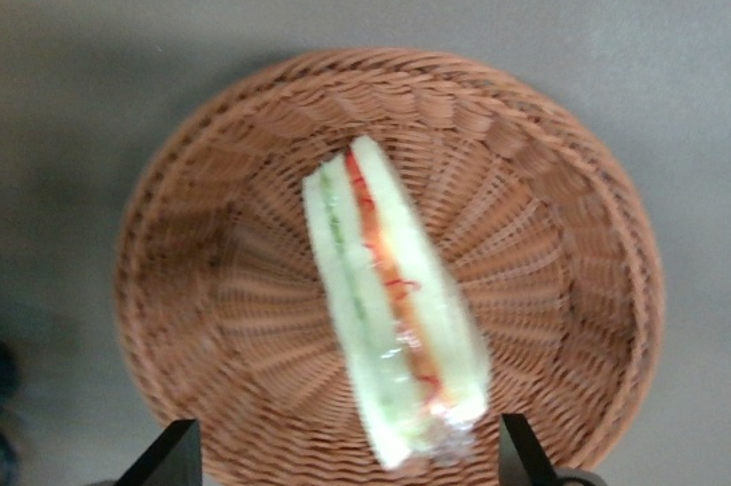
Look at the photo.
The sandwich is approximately 2.3 in in width.
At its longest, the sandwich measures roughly 6.0 in.
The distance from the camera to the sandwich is 8.8 in.
